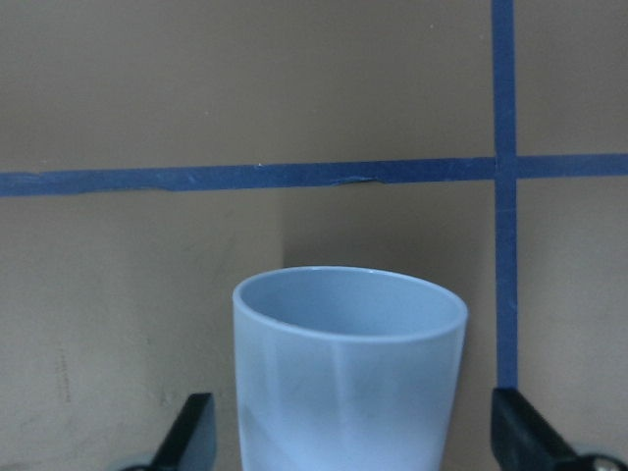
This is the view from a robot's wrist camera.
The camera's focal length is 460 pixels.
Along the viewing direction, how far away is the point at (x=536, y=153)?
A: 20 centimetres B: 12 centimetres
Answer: A
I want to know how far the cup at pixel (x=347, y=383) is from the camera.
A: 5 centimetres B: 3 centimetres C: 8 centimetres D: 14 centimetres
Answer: D
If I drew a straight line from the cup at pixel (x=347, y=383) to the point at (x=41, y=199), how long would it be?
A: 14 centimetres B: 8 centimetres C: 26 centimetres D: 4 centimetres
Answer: A
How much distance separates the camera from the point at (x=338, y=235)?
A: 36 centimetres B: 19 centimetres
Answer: B
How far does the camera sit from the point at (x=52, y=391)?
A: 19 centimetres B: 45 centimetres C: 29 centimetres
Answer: A
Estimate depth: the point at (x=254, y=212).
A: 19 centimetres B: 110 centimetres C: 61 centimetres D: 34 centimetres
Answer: A
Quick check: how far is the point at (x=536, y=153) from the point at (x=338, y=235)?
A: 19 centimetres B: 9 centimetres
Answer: B
